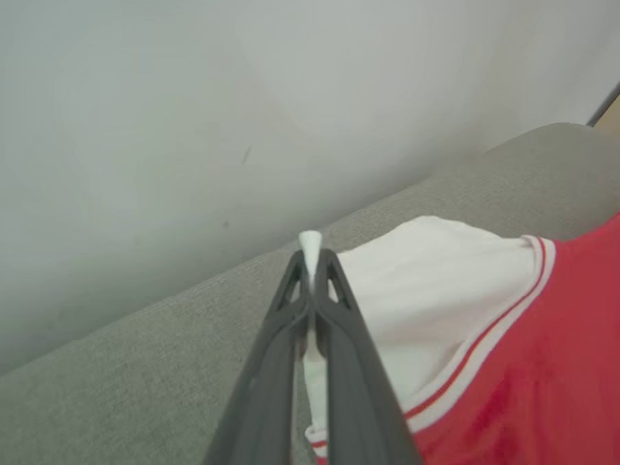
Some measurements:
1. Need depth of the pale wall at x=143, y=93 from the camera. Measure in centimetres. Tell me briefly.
Roughly 22.5 centimetres from the viewpoint.
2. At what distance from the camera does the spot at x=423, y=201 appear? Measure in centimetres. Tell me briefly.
About 32.7 centimetres from the camera.
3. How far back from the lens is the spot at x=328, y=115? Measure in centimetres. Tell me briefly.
Roughly 35.2 centimetres from the viewpoint.
